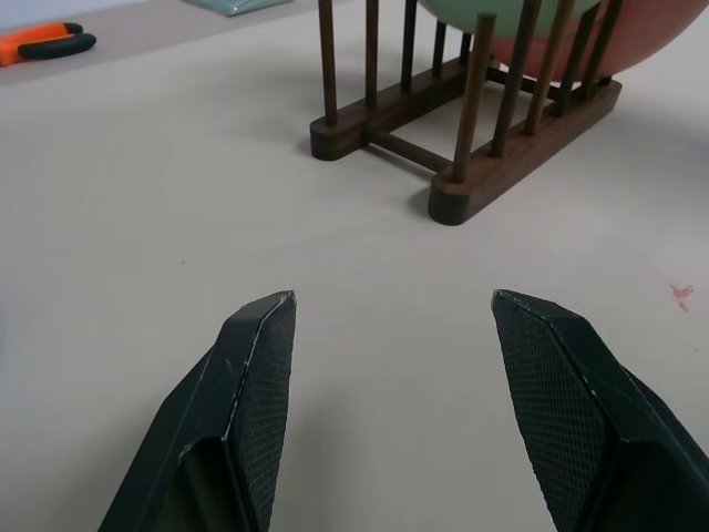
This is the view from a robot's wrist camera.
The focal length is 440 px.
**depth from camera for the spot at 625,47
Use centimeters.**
It's about 27.5 cm away.

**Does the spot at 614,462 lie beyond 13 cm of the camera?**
No.

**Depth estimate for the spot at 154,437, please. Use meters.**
It's 0.061 m away.

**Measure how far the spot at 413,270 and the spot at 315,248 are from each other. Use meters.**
Just about 0.048 m.

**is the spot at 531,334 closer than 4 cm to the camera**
No.

